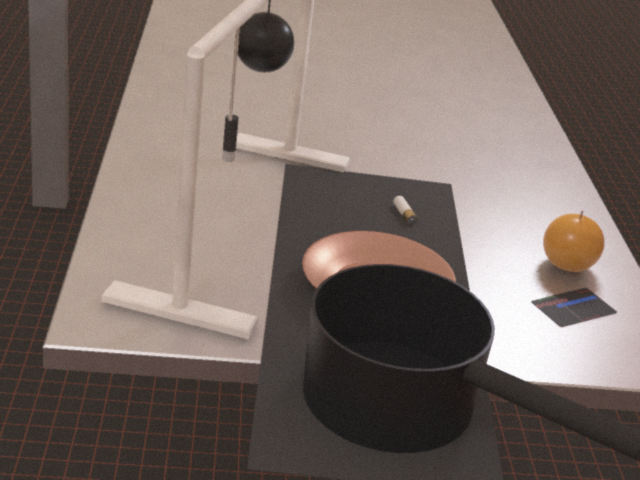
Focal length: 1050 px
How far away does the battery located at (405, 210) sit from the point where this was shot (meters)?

1.31 m.

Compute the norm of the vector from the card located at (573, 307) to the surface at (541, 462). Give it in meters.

0.82 m.

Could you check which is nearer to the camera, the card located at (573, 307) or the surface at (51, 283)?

The card located at (573, 307).

